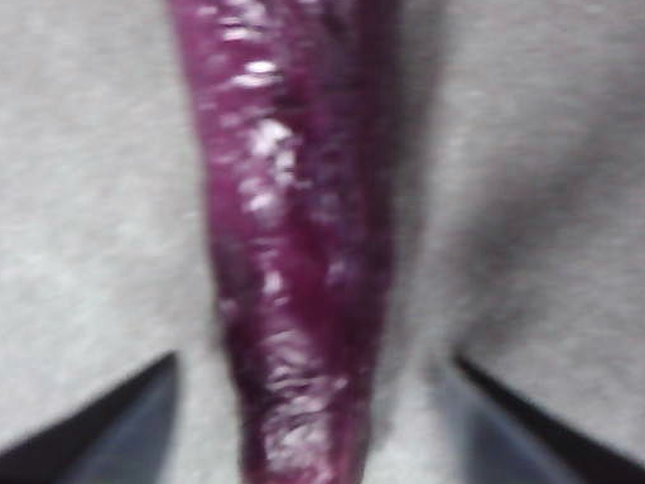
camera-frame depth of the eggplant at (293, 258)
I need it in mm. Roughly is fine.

101 mm

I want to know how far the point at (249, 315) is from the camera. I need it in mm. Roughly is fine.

106 mm

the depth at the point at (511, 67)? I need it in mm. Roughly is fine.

120 mm

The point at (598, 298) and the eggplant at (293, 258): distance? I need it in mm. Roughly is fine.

70 mm

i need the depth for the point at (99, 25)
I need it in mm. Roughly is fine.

129 mm

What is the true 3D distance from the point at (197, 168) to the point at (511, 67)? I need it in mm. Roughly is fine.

72 mm

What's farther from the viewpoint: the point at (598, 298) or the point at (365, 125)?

the point at (598, 298)

